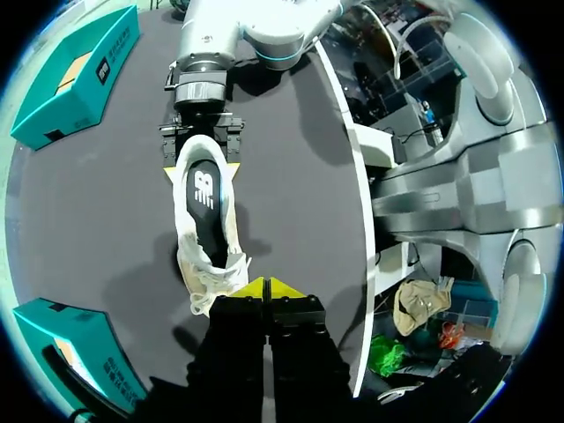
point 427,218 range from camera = 48.8 cm
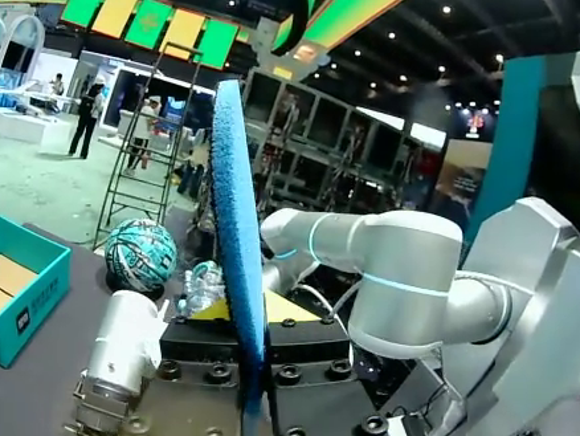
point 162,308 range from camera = 76.6 cm
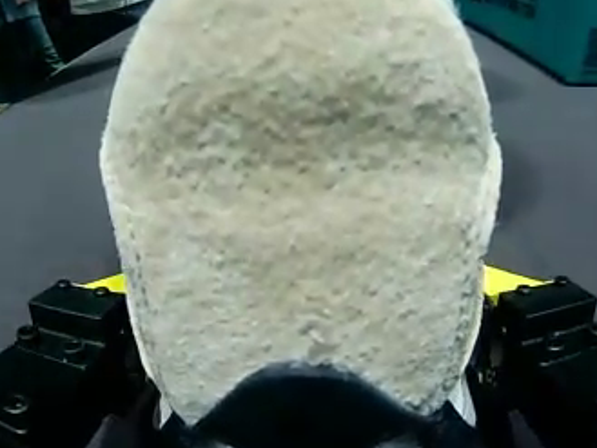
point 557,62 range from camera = 30.0 cm
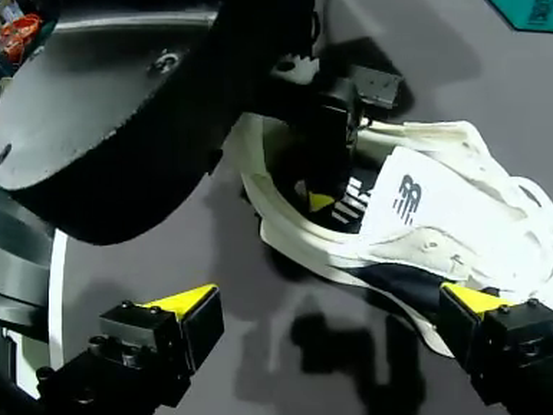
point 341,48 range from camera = 31.4 cm
